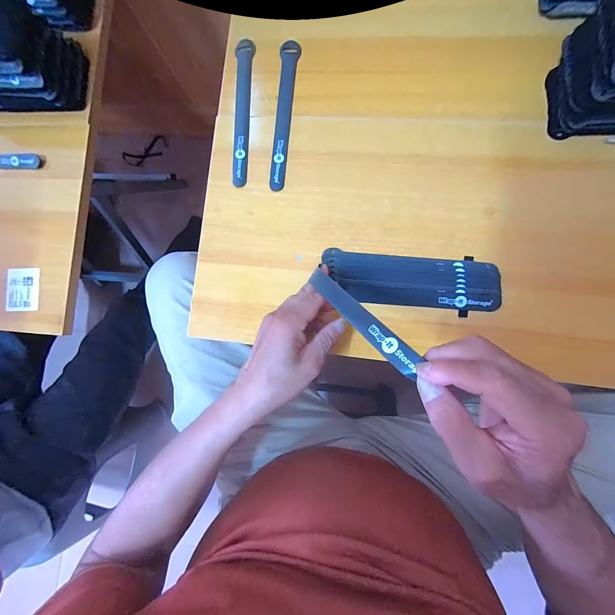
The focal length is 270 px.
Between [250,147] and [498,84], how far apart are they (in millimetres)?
331

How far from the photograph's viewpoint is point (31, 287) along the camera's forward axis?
376mm

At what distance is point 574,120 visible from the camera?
29.1 centimetres

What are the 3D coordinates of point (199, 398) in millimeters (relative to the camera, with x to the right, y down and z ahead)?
(-151, 127, 376)

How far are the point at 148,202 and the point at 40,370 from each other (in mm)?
640

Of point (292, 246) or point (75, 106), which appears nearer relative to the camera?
point (292, 246)

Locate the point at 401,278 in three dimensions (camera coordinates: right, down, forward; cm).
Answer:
(11.0, -3.3, 31.5)

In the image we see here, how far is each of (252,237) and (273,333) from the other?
0.493 feet

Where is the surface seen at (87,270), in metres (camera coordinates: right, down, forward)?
(-0.702, -0.119, 0.862)

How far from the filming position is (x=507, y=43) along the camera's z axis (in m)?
0.339

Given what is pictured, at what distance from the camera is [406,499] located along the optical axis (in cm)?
28.3

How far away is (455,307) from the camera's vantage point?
309 millimetres

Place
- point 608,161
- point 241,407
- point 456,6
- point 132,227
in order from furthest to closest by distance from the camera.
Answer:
point 132,227, point 456,6, point 608,161, point 241,407

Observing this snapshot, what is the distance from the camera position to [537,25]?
32.2 cm

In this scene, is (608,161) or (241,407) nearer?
(241,407)

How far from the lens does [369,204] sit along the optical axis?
332 mm

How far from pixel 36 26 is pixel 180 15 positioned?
711 millimetres

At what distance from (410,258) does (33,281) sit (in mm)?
508

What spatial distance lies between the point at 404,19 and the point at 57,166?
0.743m

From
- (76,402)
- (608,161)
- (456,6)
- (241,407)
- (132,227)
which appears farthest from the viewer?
(132,227)

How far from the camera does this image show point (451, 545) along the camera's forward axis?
10.15 inches

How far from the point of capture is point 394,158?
1.099 feet

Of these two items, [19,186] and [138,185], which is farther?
[138,185]
